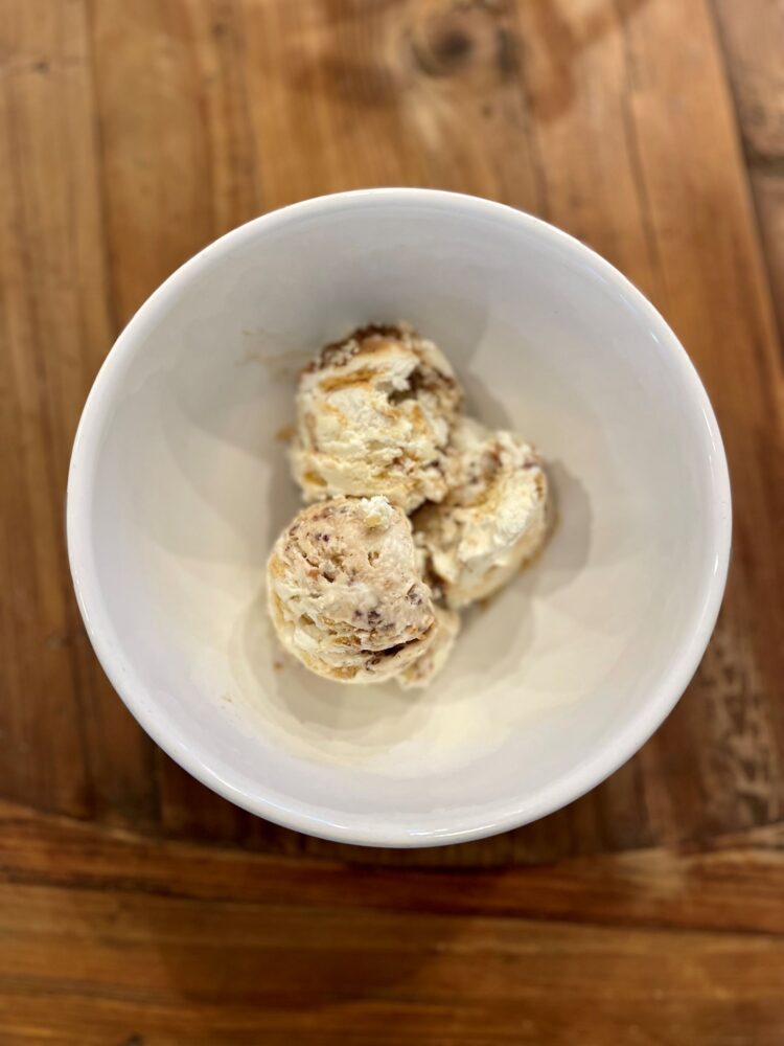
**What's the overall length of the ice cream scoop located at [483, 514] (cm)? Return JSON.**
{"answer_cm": 4.6}

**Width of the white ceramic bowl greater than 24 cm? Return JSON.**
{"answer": false}

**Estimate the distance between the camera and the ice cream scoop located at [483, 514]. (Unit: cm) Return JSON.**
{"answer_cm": 30.5}

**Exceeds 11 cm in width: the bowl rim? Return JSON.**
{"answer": true}

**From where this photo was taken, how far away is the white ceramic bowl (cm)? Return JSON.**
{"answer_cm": 32.8}

